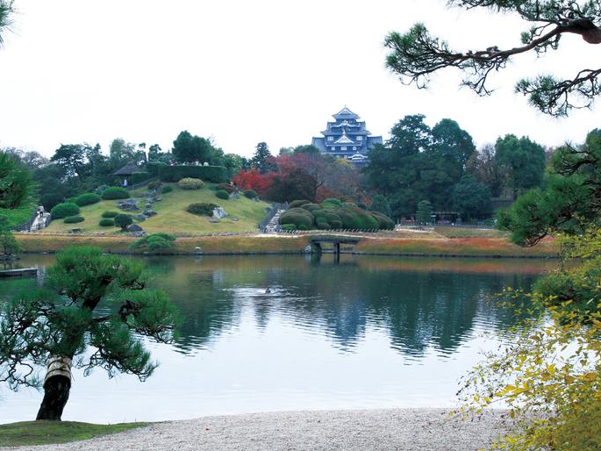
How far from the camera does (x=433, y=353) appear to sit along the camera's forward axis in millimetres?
14949

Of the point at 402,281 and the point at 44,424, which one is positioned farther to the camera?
the point at 402,281

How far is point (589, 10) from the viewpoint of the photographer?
729cm

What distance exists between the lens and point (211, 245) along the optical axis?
40409 mm

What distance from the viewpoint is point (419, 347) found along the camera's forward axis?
50.8ft

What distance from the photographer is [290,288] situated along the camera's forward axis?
1001 inches

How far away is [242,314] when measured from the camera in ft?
63.8

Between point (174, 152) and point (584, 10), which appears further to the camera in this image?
point (174, 152)

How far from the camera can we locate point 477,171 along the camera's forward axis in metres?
53.9

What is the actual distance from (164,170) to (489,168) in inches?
967

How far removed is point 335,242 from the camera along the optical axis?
4311cm

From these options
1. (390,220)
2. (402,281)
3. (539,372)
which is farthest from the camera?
(390,220)

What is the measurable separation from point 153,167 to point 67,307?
48792 mm

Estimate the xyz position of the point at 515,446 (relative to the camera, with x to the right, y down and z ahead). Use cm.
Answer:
(110, 113, 373)

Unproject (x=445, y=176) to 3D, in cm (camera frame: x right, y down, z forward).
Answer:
(1025, -345, 5110)

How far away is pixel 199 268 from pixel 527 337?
28.5 m

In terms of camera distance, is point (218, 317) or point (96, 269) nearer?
point (96, 269)

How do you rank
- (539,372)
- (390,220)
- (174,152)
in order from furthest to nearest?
(174,152) > (390,220) > (539,372)

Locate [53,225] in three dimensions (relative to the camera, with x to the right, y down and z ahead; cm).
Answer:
(-1577, -3, 4587)

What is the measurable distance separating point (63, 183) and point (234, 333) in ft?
141

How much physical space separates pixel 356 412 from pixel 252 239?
33383mm

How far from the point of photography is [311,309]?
20624mm

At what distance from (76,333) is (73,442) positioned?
74.4 inches
